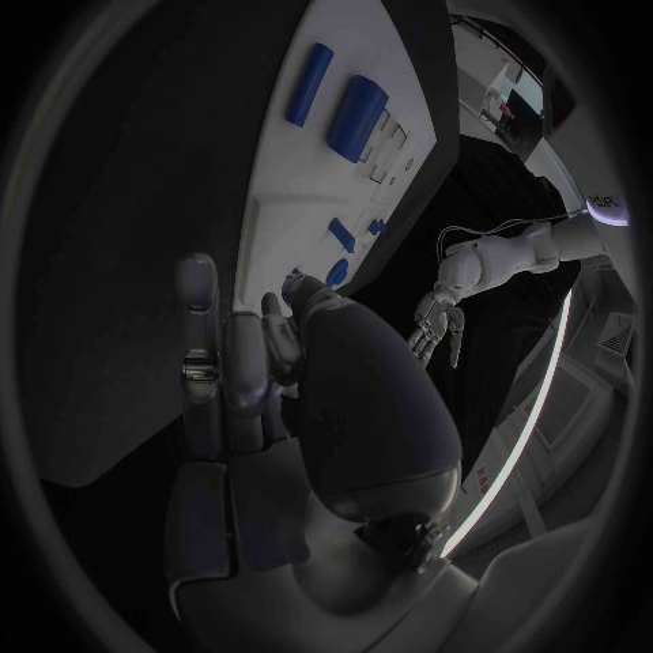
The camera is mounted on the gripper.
**So how far away from us is pixel (294, 163) in this picture?
(A) 5.4 in
(B) 16.7 in
(C) 7.8 in
(D) 11.4 in**
A

**Please tell me whether pixel (344, 289) or pixel (174, 351) is farther from the camera.
(A) pixel (344, 289)
(B) pixel (174, 351)**
A

**distance from camera to pixel (253, 173)?
(A) 8.0 in
(B) 4.7 in
(C) 13.6 in**
B

**Please report the distance between the lens and pixel (359, 143).
(A) 1.4 in
(B) 5.1 in
(C) 2.7 in
(D) 0.8 in**
B

**I need to know: is pixel (331, 173) over 20 in from the camera?
(A) No
(B) Yes**
A

**how far away is pixel (227, 174) from the camera in this shot
(A) 8.0 in
(B) 2.4 in
(C) 4.3 in**
C

**How far is pixel (359, 143) located from pixel (294, 163)?
(A) 7.7 in
(B) 4.3 in
(C) 2.4 in**
C

